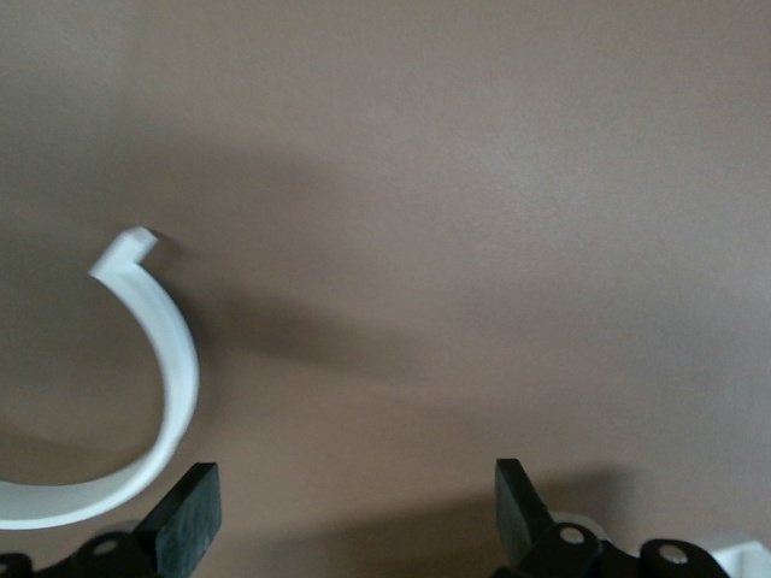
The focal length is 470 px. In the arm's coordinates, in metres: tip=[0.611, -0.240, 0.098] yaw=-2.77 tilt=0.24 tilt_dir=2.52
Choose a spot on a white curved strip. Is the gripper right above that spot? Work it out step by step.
White curved strip: pixel (28, 506)
Going straight down, the gripper lands at: (346, 354)
Offset right in the image ≈ -0.172 m
Offset up in the image ≈ -0.069 m
Image right, in the arm's axes = (cos(yaw), sin(yaw)) = (cos(-2.77), sin(-2.77)) = (-0.932, -0.363)
Image up, in the arm's axes = (-sin(yaw), cos(yaw)) = (0.363, -0.932)
Move = offset right * image right + offset up * image up = -0.172 * (-0.932, -0.363) + (-0.069) * (0.363, -0.932) = (0.135, 0.127) m
New position = tip + move = (0.611, -0.240) + (0.135, 0.127) = (0.746, -0.113) m
Distance to move = sqrt(0.135^2 + 0.127^2) = 0.185 m
Lined up (within 0.02 m)? 0.185 >= 0.02, so no
